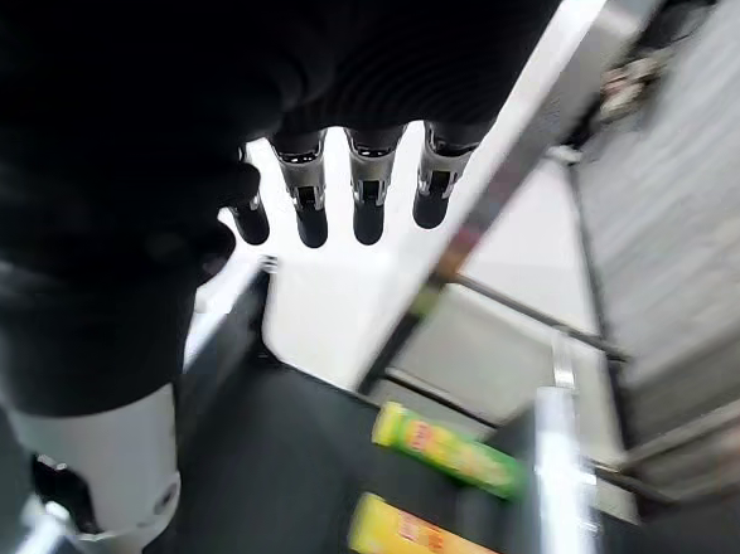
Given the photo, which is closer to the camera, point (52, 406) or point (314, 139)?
point (52, 406)

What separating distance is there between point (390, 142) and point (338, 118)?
0.051m

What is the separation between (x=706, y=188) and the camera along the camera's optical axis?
4.769 feet

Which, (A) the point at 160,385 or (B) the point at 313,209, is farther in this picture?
(B) the point at 313,209

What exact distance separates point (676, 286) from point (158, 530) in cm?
165.7

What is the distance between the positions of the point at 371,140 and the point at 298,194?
1.90 inches

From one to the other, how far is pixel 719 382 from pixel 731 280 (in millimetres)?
304

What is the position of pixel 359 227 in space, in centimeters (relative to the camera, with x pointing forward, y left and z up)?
(19.1, 0.6, 2.3)

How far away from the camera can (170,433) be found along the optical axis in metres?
0.067

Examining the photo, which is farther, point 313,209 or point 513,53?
point 313,209

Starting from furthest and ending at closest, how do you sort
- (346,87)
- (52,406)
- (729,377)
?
(729,377)
(346,87)
(52,406)

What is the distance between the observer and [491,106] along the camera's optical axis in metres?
0.085

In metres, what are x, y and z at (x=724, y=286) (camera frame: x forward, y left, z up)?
(1.205, -0.988, -0.029)

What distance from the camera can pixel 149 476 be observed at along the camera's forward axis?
0.064m

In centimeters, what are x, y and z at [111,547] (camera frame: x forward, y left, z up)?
(6.3, 4.4, -4.6)

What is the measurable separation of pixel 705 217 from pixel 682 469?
0.812 meters

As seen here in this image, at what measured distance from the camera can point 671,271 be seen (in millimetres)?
1433

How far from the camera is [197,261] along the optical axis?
0.192 feet

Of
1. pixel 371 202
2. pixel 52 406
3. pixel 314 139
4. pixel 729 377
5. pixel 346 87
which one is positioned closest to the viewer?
pixel 52 406

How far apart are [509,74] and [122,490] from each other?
0.325ft

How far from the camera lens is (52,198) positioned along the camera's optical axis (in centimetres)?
4.7

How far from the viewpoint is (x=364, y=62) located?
0.220ft

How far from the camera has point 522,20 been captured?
69 mm
